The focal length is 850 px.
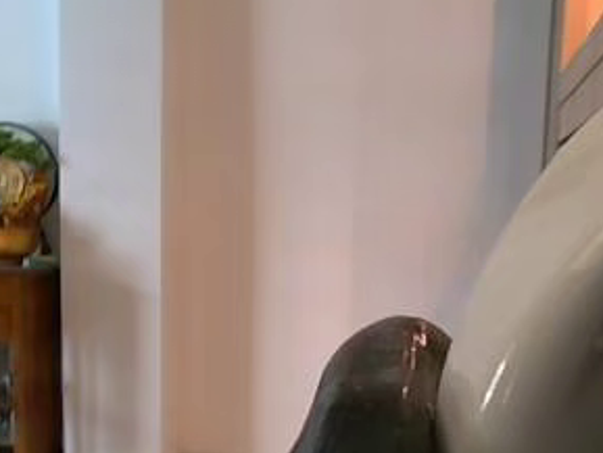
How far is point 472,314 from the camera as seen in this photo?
2.81 inches

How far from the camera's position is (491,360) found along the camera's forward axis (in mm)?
63

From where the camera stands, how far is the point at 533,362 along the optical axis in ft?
0.198

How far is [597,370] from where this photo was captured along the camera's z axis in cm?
6.0

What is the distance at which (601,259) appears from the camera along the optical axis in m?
0.061

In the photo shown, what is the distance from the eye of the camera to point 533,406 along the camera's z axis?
0.060 meters
